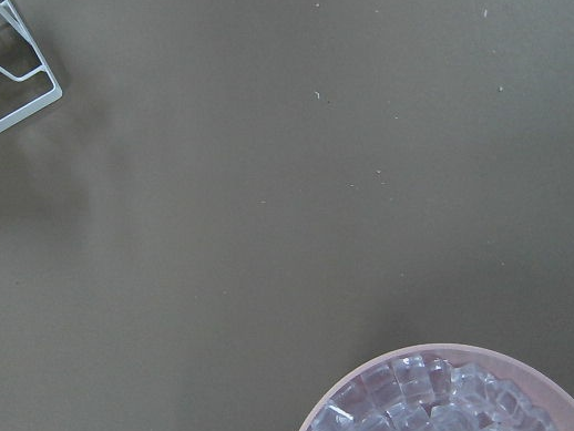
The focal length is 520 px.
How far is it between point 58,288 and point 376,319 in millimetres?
257

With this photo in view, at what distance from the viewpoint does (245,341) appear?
0.404 metres

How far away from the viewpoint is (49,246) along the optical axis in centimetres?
42.1

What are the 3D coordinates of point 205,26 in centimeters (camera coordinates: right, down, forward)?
(-7.3, -17.0, 45.8)

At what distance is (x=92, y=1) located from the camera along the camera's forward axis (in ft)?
1.526

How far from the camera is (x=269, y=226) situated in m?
0.422

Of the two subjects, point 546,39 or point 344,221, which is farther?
point 546,39

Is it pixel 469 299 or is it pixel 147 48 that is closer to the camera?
pixel 469 299

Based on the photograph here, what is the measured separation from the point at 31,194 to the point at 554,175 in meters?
0.434

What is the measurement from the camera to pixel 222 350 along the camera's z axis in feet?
1.322

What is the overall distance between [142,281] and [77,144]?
134mm

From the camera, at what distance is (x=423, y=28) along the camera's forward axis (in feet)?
1.490

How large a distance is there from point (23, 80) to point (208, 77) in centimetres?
16.2

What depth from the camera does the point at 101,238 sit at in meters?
0.422

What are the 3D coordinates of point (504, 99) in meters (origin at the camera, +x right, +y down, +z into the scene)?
(0.183, -0.098, 0.440)

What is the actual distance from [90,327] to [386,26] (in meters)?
0.357

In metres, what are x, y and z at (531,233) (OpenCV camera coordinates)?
(0.194, 0.014, 0.417)

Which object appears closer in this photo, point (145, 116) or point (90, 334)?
point (90, 334)

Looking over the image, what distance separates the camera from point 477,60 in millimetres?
447

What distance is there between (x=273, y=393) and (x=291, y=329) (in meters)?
0.050

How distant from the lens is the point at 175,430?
1.285 ft
